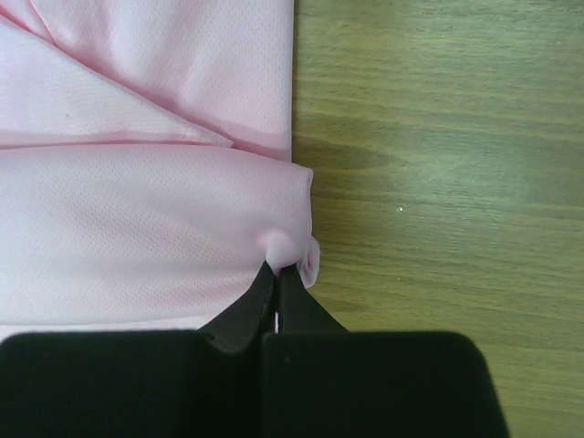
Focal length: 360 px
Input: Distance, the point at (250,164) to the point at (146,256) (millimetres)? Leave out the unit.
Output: 57
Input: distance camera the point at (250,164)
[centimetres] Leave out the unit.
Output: 13
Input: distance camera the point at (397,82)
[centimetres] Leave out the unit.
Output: 12
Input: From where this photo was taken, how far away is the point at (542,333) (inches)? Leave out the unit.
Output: 6
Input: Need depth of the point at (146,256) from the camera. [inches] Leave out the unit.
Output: 6
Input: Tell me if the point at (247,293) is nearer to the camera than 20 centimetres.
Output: Yes.
